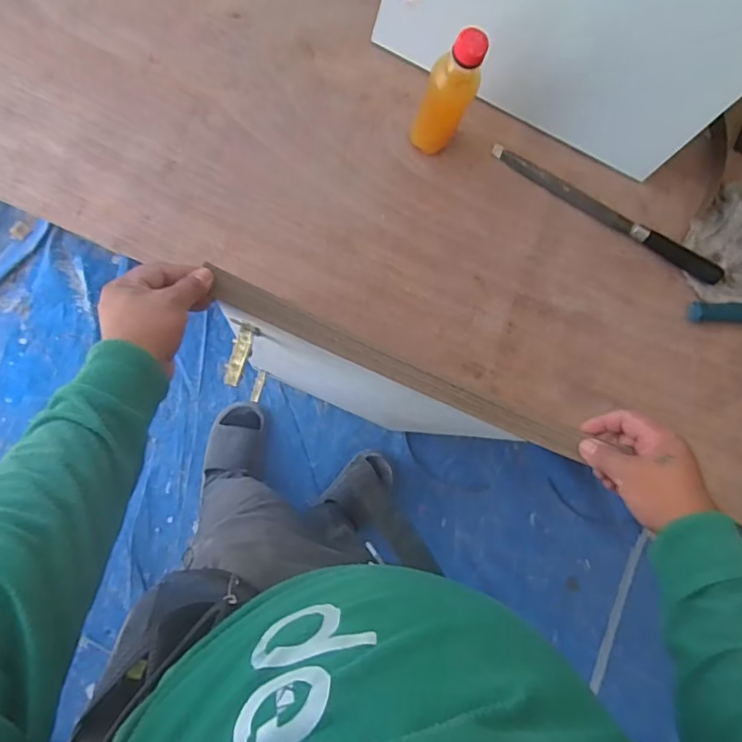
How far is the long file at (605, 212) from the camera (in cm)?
68.5
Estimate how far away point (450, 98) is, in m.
0.550
